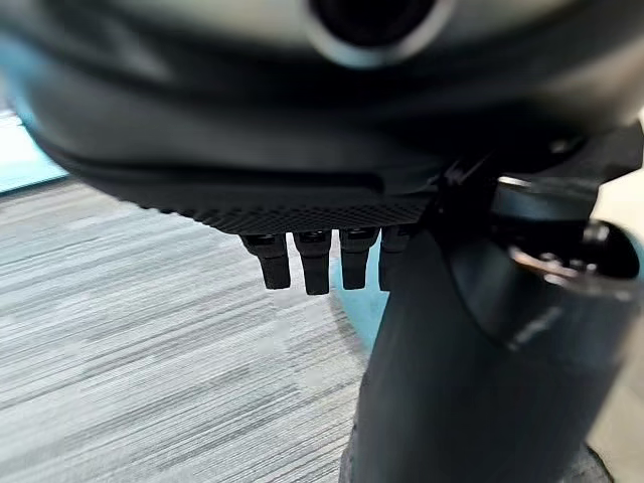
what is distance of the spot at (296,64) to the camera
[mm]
Estimated at 47 mm.
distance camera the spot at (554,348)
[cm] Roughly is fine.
Roughly 5 cm.
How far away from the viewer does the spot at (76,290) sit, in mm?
The spot at (76,290) sits about 802 mm away.
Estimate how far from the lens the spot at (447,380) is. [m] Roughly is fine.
0.06 m.
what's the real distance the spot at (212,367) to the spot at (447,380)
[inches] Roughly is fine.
Around 27 in, point to point.
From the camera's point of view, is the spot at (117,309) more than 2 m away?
no
